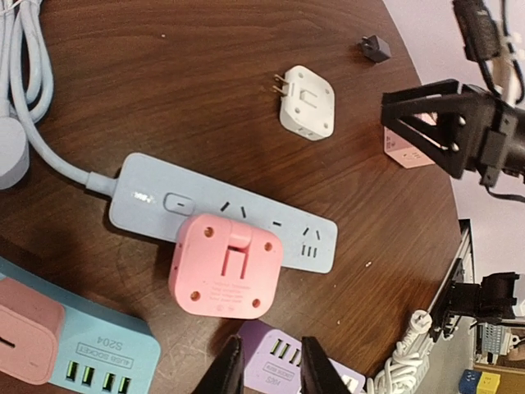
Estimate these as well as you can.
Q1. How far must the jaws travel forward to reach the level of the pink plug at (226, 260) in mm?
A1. 63 mm

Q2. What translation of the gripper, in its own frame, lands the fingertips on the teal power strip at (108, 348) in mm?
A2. left by 88 mm, down by 33 mm, forward by 12 mm

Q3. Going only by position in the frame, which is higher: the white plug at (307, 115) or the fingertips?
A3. the white plug at (307, 115)

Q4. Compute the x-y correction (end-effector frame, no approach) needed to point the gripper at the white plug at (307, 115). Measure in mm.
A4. right by 31 mm, up by 62 mm

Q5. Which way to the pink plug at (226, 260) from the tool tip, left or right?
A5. left

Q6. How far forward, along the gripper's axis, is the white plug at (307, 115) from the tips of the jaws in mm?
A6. 187 mm

